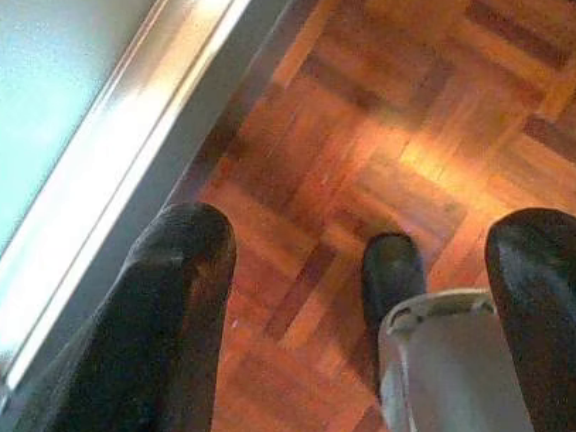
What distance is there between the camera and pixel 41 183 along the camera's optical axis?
1.622 feet

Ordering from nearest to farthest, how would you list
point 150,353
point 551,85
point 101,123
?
point 150,353, point 101,123, point 551,85

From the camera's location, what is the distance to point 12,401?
0.529 metres

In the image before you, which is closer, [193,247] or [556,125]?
[193,247]

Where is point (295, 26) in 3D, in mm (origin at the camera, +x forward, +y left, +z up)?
(628, -8, 208)

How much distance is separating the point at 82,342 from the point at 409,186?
1.943ft

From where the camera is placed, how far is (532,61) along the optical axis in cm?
61.8

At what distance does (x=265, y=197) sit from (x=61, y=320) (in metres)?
0.247

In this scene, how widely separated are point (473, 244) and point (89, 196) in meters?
0.397

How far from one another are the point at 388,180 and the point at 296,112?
0.129 m

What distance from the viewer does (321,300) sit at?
64.8 centimetres

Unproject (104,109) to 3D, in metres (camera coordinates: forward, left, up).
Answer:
(0.496, 0.155, 0.090)

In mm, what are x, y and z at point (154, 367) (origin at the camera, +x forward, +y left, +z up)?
(64, 14, -16)

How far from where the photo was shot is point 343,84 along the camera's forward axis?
2.111 ft

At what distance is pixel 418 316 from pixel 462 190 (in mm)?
312

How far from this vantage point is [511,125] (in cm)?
62.2

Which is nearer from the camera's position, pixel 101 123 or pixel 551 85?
pixel 101 123

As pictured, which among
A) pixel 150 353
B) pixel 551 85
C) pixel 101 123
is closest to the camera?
pixel 150 353

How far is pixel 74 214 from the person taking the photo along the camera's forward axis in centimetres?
50.0

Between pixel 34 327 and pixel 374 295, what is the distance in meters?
0.318

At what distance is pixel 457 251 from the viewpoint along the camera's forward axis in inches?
24.79

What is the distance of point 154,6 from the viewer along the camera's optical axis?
0.494 meters
